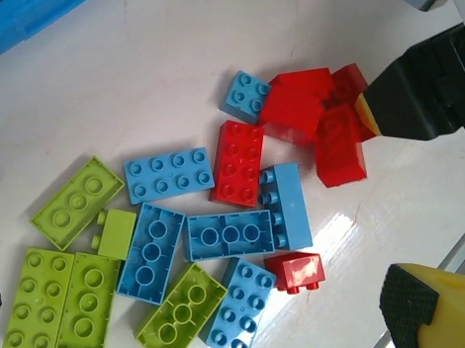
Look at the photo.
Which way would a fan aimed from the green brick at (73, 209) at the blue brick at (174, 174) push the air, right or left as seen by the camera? right
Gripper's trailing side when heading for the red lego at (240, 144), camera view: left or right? left
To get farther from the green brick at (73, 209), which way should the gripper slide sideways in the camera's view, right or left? right
